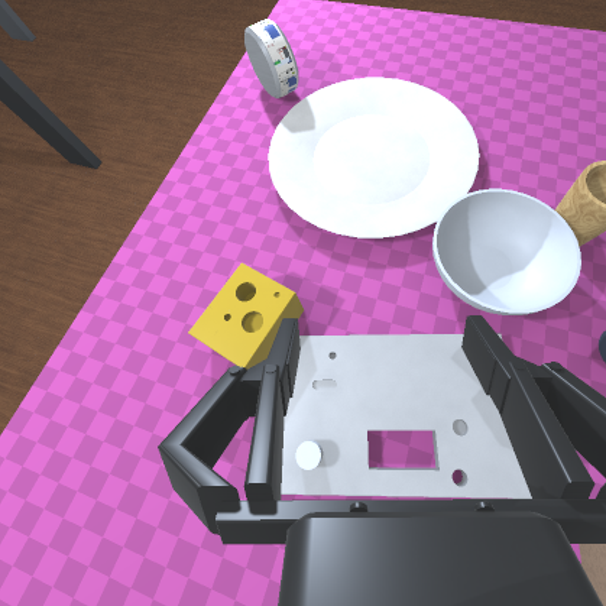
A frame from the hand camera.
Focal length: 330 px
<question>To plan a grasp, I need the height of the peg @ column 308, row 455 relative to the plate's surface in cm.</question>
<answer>1.6 centimetres.</answer>
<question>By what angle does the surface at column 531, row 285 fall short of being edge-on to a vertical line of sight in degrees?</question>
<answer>48°.</answer>
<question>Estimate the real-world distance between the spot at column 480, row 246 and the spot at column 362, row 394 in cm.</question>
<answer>19.7 centimetres.</answer>
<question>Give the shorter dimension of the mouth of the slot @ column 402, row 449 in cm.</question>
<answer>2.9 centimetres.</answer>
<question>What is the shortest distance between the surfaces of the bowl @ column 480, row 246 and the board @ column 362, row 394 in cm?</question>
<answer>1.9 centimetres.</answer>
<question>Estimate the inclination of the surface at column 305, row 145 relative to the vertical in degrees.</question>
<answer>73°.</answer>
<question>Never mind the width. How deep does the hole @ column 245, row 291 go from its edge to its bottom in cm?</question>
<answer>2.5 centimetres.</answer>
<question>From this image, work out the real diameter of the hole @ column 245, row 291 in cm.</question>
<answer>1.9 centimetres.</answer>
